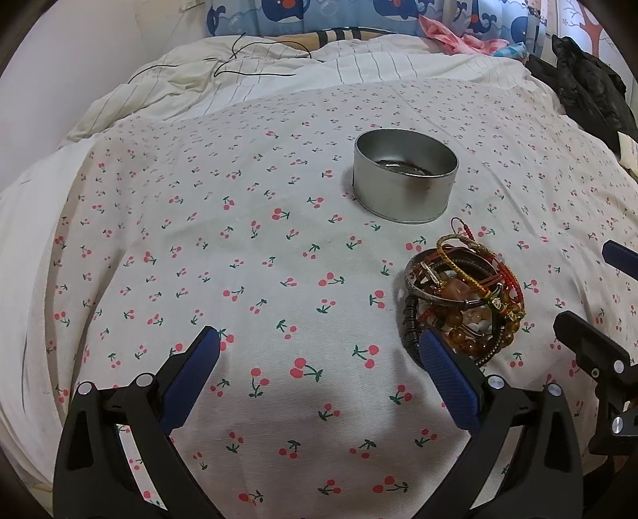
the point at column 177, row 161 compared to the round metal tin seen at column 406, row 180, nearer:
The round metal tin seen at column 406, row 180.
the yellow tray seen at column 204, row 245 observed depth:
No yellow tray in view.
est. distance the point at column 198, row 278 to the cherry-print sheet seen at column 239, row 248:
1.9 in.
